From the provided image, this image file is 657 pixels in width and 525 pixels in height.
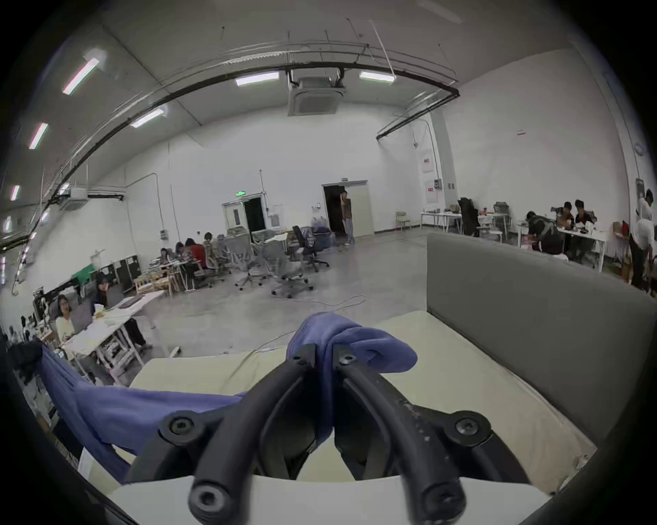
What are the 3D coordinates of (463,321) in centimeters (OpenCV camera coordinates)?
(72.5, 31.4, 85.3)

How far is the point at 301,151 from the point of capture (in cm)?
575.0

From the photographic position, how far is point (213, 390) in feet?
2.332

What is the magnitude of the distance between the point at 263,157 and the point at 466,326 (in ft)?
22.246

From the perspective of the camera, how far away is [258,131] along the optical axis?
5.325 metres

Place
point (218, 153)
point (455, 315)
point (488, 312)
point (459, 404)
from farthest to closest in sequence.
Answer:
point (218, 153) → point (455, 315) → point (488, 312) → point (459, 404)

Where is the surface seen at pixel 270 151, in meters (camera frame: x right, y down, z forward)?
(-1.939, -3.716, 5.598)

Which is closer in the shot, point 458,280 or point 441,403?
point 441,403

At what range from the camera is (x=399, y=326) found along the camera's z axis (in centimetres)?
103.7

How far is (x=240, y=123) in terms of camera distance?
512.8 centimetres

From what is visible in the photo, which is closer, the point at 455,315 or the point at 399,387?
the point at 399,387

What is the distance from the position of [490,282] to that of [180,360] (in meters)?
1.791

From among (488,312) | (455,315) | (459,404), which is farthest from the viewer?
(455,315)

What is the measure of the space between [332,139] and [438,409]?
7.086 meters

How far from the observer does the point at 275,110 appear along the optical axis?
518.1 centimetres

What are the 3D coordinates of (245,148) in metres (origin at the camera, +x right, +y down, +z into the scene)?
(-2.778, -3.840, 5.437)

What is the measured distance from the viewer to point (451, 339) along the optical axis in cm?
81.2

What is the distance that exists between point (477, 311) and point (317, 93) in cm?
373.5

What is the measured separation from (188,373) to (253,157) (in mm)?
6531

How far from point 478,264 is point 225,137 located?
296.43 inches

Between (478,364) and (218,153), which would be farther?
(218,153)

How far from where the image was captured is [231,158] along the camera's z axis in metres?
5.436

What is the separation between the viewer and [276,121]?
5311 millimetres
